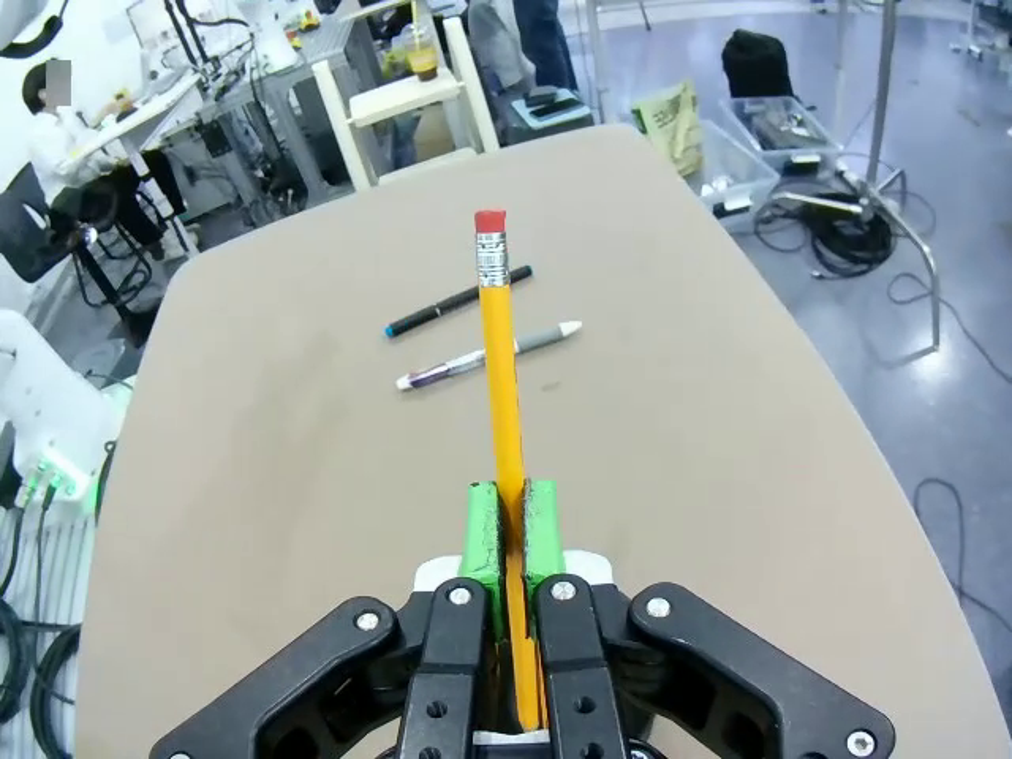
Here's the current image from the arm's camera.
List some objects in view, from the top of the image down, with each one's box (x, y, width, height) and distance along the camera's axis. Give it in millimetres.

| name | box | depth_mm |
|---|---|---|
| white wooden chair | [312, 17, 188, 174] | 1418 |
| plastic cup | [403, 27, 35, 54] | 1401 |
| black backpack | [721, 30, 73, 68] | 2103 |
| white desk | [74, 74, 128, 184] | 1799 |
| clear plastic bin | [721, 96, 120, 80] | 1917 |
| clear plastic bin | [685, 120, 95, 108] | 1947 |
| black office chair | [8, 163, 144, 145] | 1742 |
| black office chair | [0, 164, 157, 182] | 1534 |
| black pen | [384, 266, 149, 72] | 461 |
| white pen | [395, 321, 187, 70] | 417 |

